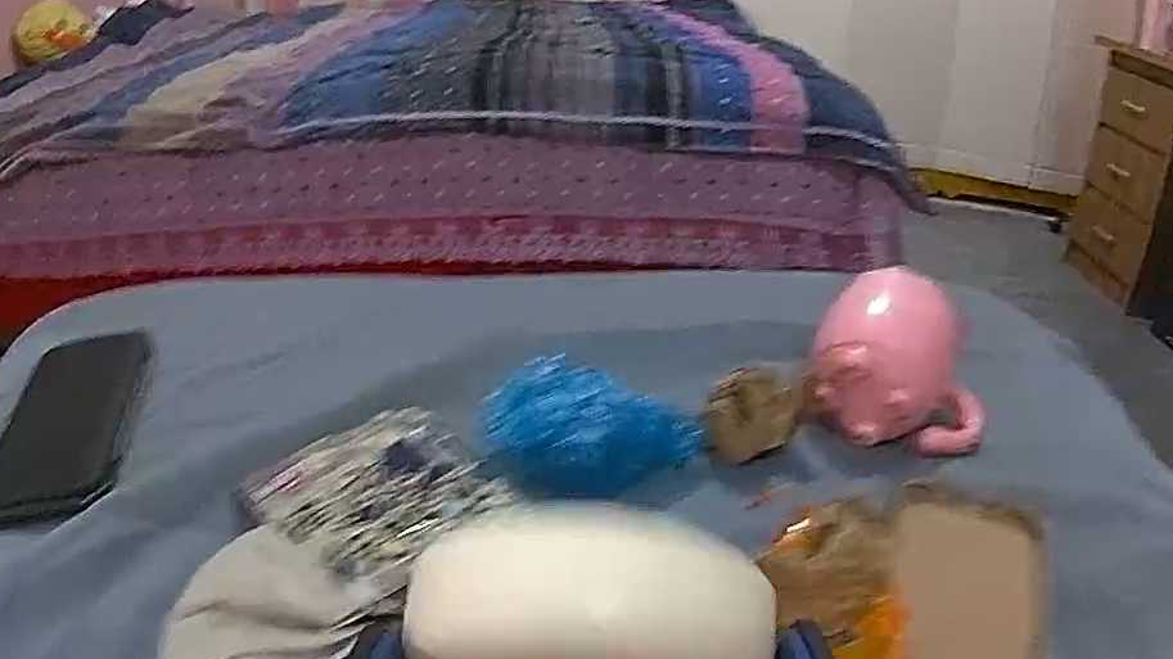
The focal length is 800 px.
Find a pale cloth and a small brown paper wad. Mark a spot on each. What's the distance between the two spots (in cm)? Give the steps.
Pale cloth: pixel (260, 618), depth ≈ 25.4 cm
Small brown paper wad: pixel (754, 415), depth ≈ 36.2 cm
Difference across the image ≈ 20.5 cm
Depth difference = 36.2 - 25.4 = 10.8 cm
Straight-line distance = sqrt(difference across the image^2 + depth difference^2) = sqrt(20.5^2 + 10.8^2) = 23.2 cm
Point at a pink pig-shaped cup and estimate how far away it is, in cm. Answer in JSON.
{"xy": [896, 380], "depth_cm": 36.4}
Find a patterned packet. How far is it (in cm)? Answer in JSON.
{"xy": [375, 496], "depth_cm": 32.2}
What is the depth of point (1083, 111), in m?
2.330
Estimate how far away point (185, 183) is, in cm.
117.4
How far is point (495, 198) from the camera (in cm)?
121.8
